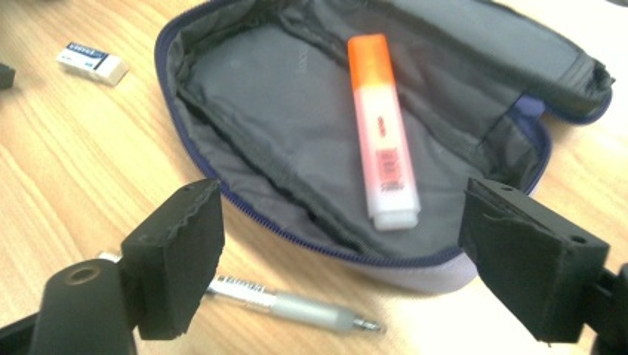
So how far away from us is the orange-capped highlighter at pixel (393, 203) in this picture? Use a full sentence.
The camera sees the orange-capped highlighter at pixel (393, 203) at a depth of 159 mm.
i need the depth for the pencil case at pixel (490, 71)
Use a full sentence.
In this image, the depth of the pencil case at pixel (490, 71) is roughly 177 mm.
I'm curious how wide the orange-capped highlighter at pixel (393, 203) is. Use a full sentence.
Side to side, the width of the orange-capped highlighter at pixel (393, 203) is about 25 mm.
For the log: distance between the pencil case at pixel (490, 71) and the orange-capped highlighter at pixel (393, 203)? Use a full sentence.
Measured point to point, the pencil case at pixel (490, 71) and the orange-capped highlighter at pixel (393, 203) are 95 mm apart.
